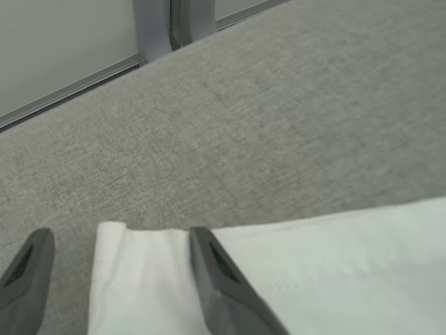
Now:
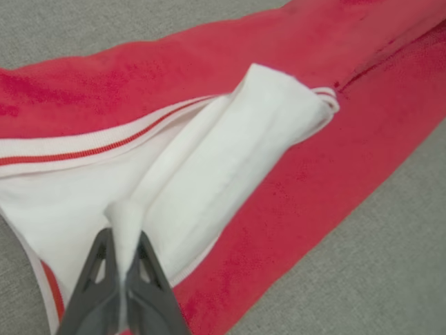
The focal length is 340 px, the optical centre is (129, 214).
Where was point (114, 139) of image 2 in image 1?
out of view
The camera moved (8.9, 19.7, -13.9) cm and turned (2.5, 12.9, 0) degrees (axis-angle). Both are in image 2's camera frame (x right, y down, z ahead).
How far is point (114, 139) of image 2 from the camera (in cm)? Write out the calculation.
Match in image 1: out of view, so can't triangulate
Depth ≈ 17.0 cm
